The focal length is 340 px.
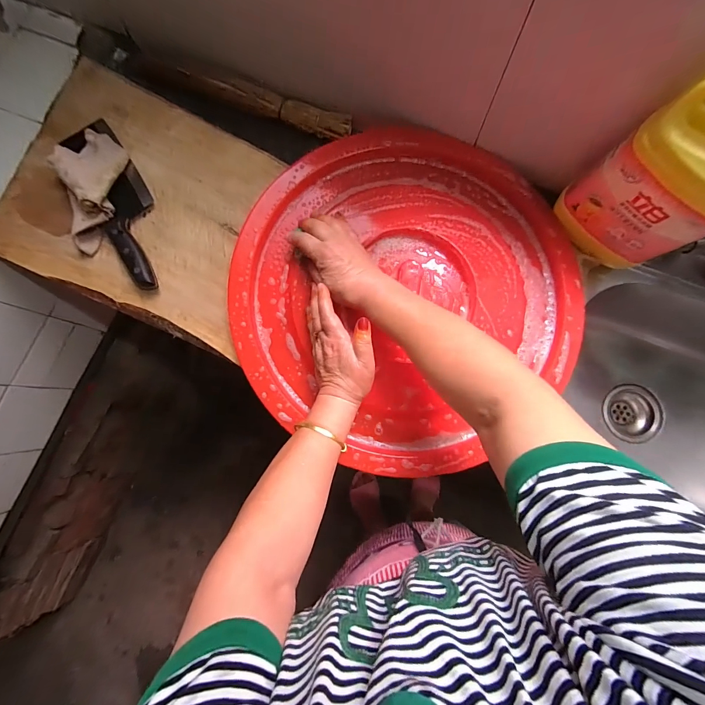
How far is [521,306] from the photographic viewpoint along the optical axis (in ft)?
1.59

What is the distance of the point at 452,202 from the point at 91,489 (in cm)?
130.6

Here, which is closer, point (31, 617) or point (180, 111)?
point (180, 111)

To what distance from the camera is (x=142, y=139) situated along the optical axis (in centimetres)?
53.3

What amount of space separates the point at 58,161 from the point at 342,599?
67.2 cm

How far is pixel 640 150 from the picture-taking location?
14.32 inches

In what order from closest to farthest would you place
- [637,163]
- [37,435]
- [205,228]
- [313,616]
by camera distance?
[313,616], [637,163], [205,228], [37,435]

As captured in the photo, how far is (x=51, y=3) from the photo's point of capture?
1.905 ft

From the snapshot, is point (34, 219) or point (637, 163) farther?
point (34, 219)

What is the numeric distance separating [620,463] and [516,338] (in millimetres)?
273

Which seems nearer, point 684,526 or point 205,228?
point 684,526

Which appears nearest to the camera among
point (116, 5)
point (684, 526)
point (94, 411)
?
point (684, 526)

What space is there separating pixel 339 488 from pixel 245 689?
99.8cm

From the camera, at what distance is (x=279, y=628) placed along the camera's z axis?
261 mm

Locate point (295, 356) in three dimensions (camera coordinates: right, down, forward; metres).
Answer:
(-0.081, 0.006, 0.477)

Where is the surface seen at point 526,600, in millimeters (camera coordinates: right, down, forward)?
(110, 157, 213)

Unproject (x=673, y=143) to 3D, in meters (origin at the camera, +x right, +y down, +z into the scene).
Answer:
(0.320, -0.208, 0.338)

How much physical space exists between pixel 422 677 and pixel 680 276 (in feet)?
2.27

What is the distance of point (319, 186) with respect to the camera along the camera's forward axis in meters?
0.50

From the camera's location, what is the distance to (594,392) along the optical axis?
66.6 cm

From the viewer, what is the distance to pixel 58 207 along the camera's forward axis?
20.59 inches

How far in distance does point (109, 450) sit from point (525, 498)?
1.24 metres

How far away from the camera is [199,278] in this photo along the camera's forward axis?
49.6 centimetres
